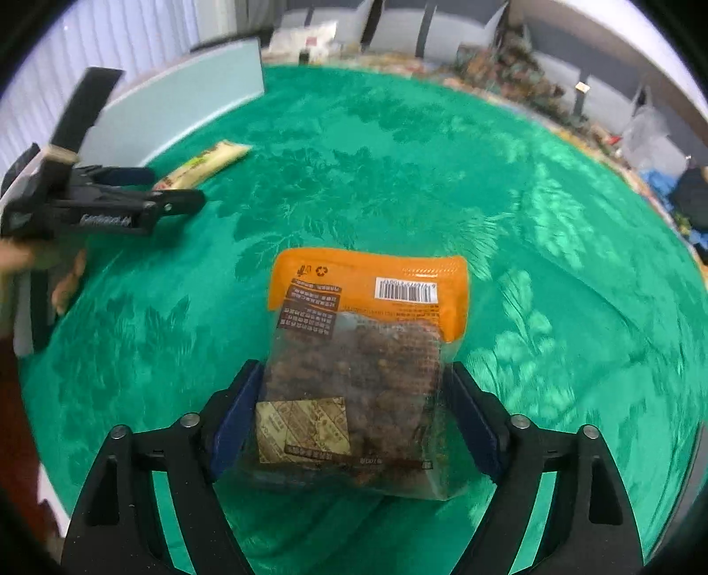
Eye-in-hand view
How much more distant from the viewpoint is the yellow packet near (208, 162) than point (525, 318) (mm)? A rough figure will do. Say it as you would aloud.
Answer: Sixty-one millimetres.
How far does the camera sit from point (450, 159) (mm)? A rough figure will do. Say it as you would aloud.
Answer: Two hundred eight millimetres.
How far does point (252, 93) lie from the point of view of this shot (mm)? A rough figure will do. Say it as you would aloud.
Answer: Three hundred eight millimetres.
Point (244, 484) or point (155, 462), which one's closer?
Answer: Point (155, 462).
